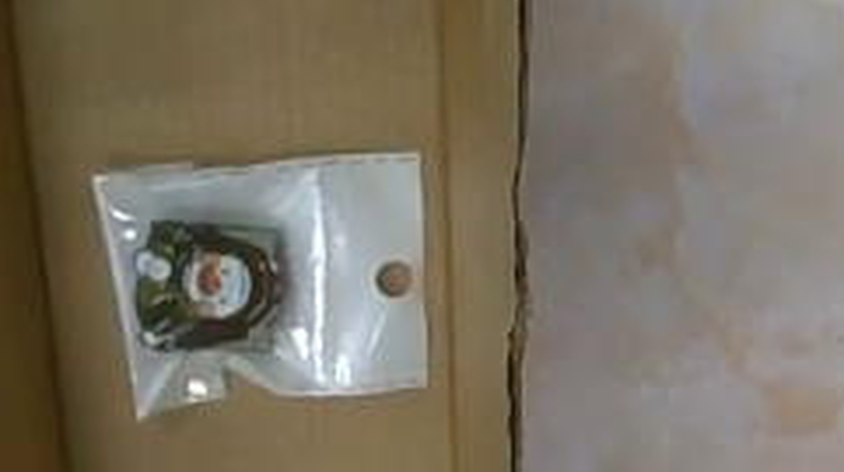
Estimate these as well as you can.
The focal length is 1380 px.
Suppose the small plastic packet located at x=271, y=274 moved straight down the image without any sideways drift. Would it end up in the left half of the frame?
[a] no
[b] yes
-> b
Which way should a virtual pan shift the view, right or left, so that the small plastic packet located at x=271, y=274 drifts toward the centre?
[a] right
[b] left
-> b
